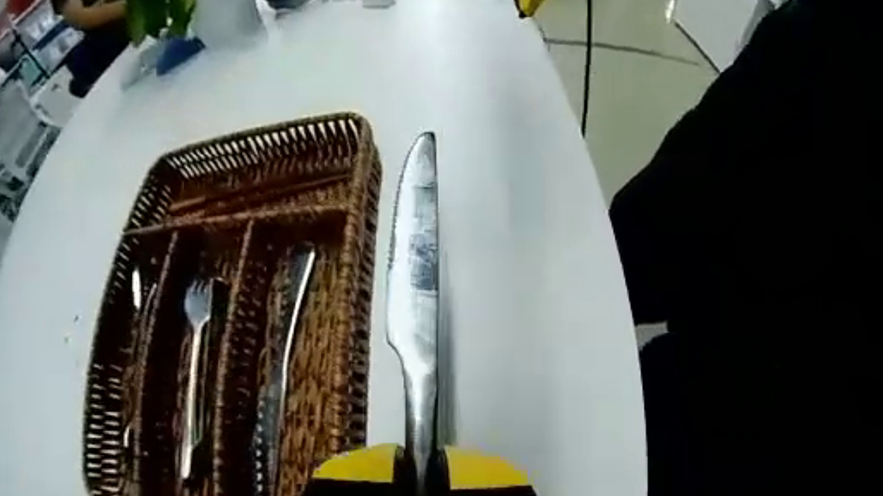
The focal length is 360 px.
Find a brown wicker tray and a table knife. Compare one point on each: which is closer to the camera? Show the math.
Brown wicker tray: at (244, 223), depth ≈ 25.2 cm
Table knife: at (413, 249), depth ≈ 14.1 cm
Compare the depths: 14.1 < 25.2
Closer: table knife
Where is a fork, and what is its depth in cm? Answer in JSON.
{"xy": [200, 296], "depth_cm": 25.8}
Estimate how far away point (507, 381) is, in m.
0.231
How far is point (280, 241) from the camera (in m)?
0.274
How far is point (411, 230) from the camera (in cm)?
14.5
